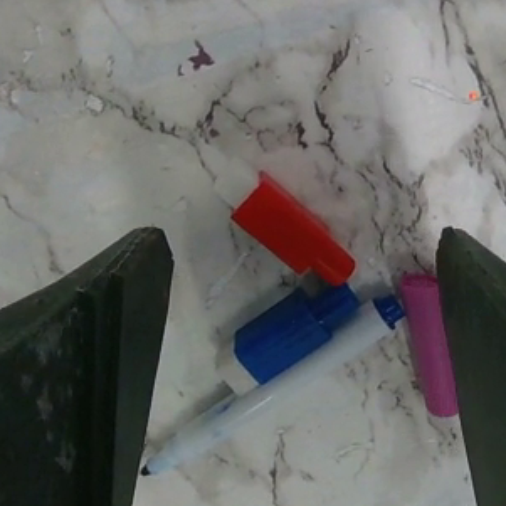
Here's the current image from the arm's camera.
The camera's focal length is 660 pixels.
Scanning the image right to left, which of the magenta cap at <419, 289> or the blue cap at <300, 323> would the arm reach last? The blue cap.
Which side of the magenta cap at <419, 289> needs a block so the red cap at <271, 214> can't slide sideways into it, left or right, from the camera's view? Left.
